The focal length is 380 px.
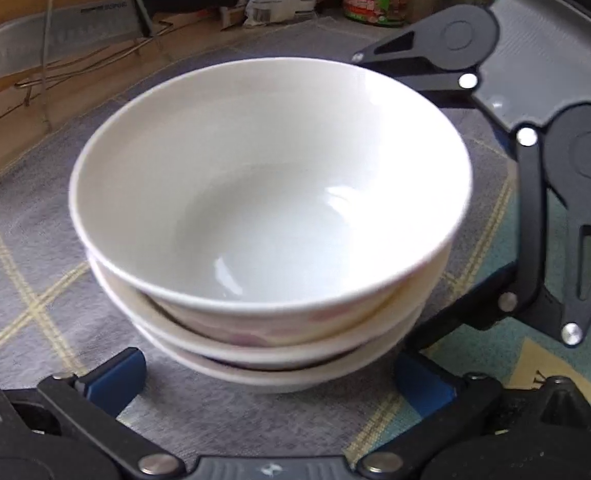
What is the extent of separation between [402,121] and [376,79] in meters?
0.017

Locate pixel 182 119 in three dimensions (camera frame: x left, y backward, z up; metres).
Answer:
(0.042, -0.135, 0.046)

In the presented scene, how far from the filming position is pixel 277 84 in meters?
0.141

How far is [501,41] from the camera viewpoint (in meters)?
0.136

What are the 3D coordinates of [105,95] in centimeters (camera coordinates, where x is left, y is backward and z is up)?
(17.8, -31.4, 14.1)

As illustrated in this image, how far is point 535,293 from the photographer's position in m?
0.114

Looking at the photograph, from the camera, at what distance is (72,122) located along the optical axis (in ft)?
0.922

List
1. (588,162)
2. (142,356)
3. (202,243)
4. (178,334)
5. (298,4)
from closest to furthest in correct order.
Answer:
(178,334) < (588,162) < (142,356) < (202,243) < (298,4)

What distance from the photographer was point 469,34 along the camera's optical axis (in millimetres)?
148

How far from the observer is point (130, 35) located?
1.010ft

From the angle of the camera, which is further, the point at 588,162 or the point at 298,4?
the point at 298,4

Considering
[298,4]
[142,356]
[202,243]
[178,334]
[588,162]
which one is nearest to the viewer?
[178,334]

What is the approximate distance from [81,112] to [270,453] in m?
0.316

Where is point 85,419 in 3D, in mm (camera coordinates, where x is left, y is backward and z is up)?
(48, -71, -41)

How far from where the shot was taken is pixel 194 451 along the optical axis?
0.124 meters

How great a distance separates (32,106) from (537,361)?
0.476 metres

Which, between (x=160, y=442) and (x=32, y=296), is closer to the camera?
(x=160, y=442)

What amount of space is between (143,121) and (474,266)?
0.175m

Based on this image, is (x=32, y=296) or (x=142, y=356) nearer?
(x=142, y=356)

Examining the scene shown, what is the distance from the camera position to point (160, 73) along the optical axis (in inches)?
13.53

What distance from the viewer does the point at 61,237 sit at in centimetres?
19.2

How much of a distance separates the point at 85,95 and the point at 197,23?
0.761 ft

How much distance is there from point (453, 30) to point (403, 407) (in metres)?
0.173
